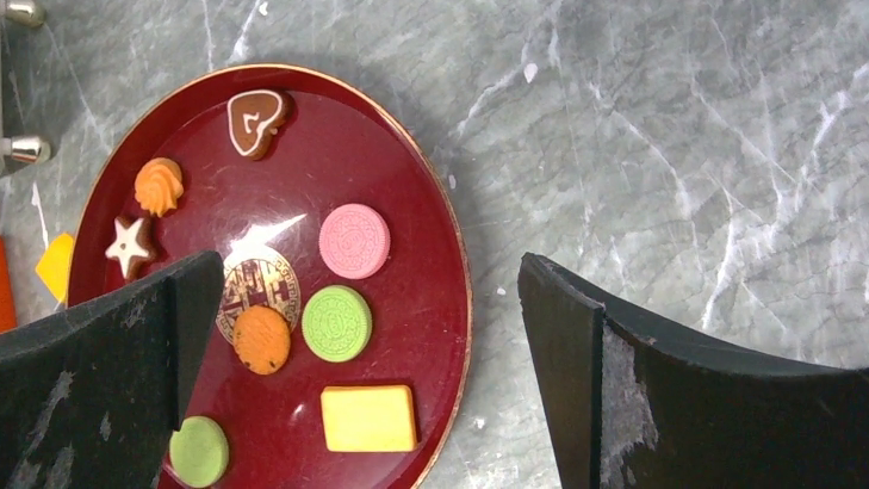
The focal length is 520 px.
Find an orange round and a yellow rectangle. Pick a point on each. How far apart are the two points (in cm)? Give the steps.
Orange round: pixel (262, 340), depth: about 33.0 cm
Yellow rectangle: pixel (367, 412), depth: about 29.5 cm
Difference across the image: about 7.5 cm
Depth difference = 33.0 - 29.5 = 3.5 cm
Total distance = sqrt(difference across the image^2 + depth difference^2) = sqrt(7.5^2 + 3.5^2) = 8.3 cm
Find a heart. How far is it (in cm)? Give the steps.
Pixel: (259, 107)
Opposite edges: (237, 150), (267, 89)
Size in pixels = sqrt((267 - 237)^2 + (150 - 89)^2) = 68 px
True size: about 4.5 cm
Depth = focal length * true size / size in pixels = 520 * 4.5 / 68 = 34.4 cm
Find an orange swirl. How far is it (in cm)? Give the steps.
Pixel: (160, 179)
Opposite edges: (159, 158), (159, 216)
Size in pixels = 216 - 158 = 58 px
True size: about 4.2 cm
Depth = focal length * true size / size in pixels = 520 * 4.2 / 58 = 37.7 cm
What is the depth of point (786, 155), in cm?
24.1
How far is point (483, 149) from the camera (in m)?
0.296
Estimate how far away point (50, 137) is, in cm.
44.0
